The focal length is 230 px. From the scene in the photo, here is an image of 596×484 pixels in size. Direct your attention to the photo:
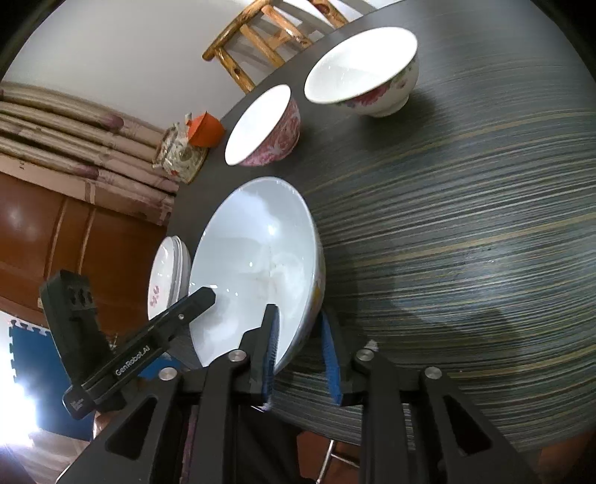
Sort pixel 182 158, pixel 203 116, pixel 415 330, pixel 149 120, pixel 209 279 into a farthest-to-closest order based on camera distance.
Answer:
pixel 149 120
pixel 182 158
pixel 203 116
pixel 209 279
pixel 415 330

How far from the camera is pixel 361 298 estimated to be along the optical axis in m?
0.15

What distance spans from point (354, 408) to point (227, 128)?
0.55 m

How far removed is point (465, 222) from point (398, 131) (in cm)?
9.4

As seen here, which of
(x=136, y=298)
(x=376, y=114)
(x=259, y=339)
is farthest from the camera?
(x=136, y=298)

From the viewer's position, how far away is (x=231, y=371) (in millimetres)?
67

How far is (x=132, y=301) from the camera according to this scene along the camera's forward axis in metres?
0.86

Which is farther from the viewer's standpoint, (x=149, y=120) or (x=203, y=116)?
(x=149, y=120)

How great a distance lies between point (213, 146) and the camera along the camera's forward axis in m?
0.47

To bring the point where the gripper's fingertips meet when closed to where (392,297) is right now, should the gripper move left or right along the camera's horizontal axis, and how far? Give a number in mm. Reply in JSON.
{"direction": "right", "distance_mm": 58}

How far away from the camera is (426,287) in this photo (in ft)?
0.38

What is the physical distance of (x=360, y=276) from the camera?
0.494 feet

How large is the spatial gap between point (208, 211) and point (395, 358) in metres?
0.36

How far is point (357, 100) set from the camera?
0.424 ft

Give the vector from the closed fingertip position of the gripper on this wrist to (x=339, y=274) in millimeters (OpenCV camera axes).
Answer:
(30, -20, 34)

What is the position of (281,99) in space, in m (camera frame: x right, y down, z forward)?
(-0.018, -0.179, 0.226)

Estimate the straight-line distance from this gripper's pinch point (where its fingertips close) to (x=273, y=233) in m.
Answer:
0.07

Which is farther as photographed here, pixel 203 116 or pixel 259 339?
pixel 203 116

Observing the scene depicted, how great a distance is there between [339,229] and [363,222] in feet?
0.07

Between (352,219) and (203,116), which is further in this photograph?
(203,116)

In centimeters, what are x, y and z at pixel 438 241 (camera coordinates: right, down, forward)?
(8.5, -0.6, 11.8)

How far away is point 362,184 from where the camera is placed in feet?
0.55

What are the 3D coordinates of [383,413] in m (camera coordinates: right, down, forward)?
(0.024, 0.044, 0.047)

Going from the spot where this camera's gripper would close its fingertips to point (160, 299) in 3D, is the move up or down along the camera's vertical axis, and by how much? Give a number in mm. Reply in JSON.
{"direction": "down", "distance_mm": 59}

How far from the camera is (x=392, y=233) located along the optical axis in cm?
14.2

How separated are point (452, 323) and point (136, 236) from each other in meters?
1.18

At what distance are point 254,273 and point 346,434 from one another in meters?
0.14
